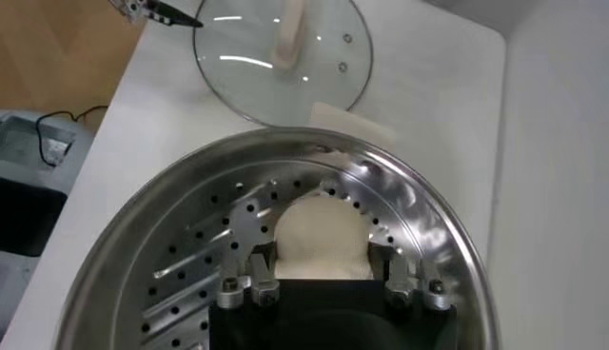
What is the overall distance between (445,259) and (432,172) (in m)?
0.269

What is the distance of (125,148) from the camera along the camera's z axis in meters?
0.417

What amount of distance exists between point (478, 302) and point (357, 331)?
0.484 feet

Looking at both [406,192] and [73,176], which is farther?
[73,176]

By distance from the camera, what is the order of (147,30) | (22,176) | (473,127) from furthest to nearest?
(22,176) → (473,127) → (147,30)

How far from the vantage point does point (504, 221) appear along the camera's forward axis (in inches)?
18.70

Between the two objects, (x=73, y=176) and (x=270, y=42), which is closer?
(x=270, y=42)

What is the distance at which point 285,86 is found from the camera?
46.7 centimetres

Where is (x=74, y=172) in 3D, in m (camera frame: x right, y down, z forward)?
(-0.660, -0.011, 0.873)

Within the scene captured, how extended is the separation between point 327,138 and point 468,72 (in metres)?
0.420

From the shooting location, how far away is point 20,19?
1.138 meters

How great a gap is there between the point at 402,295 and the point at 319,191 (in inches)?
6.38

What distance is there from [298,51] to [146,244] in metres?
0.337

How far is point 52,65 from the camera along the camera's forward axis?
3.694 feet

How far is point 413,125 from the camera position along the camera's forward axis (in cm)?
49.7

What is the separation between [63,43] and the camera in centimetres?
115.0

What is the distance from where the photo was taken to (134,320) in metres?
0.245

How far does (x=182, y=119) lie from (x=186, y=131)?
1.9 cm

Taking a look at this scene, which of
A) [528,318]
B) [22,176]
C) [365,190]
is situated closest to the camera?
[365,190]

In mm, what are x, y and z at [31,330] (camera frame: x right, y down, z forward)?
(-316, 176, 355)

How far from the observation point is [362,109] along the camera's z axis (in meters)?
0.484

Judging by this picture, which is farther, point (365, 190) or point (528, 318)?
point (528, 318)

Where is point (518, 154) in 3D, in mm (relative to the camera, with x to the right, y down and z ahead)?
(330, -34, 485)
